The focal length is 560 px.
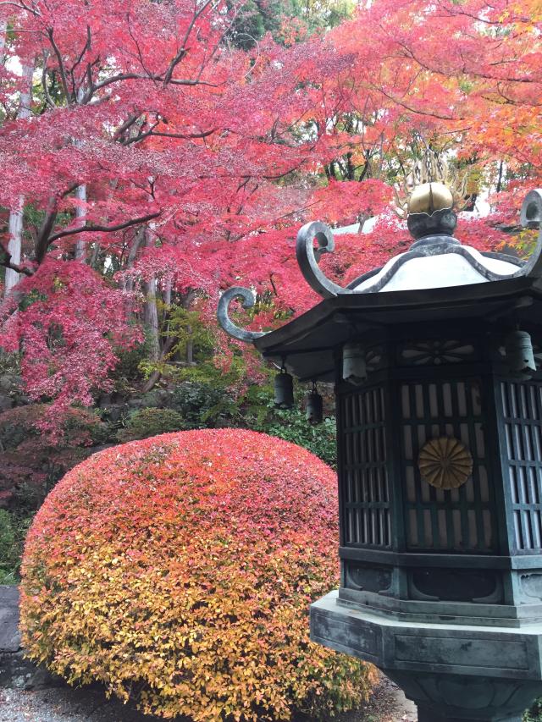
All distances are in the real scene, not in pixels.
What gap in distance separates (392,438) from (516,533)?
679 millimetres

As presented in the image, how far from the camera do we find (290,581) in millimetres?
4430

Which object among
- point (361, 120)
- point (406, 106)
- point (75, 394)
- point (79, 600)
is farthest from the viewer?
point (361, 120)

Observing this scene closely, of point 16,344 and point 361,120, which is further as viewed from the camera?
point 361,120

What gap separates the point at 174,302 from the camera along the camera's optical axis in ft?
48.4

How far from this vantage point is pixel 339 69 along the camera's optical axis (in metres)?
9.26

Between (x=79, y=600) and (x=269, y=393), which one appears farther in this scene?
(x=269, y=393)

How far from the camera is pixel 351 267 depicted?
8383mm

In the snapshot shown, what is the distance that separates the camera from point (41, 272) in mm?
7957

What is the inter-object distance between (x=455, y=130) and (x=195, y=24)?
4.06 m

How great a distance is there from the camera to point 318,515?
4926 millimetres

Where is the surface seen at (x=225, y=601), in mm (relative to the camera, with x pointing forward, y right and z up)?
(4223, -342, -1814)

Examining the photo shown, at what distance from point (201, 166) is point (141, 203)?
4.16 feet

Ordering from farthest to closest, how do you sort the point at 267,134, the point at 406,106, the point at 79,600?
the point at 267,134
the point at 406,106
the point at 79,600

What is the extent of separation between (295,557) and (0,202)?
5.27 m

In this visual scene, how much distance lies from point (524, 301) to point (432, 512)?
106cm

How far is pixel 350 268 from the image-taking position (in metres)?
8.23

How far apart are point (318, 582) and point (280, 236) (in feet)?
17.2

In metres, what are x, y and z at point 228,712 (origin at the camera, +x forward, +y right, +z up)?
(3.95, -0.30, -2.48)

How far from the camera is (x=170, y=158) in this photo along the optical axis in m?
6.98

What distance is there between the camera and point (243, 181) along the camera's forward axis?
8914 millimetres

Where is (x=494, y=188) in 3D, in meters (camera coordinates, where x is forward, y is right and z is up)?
(16.48, 6.57, 5.09)

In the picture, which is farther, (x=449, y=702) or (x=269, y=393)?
(x=269, y=393)
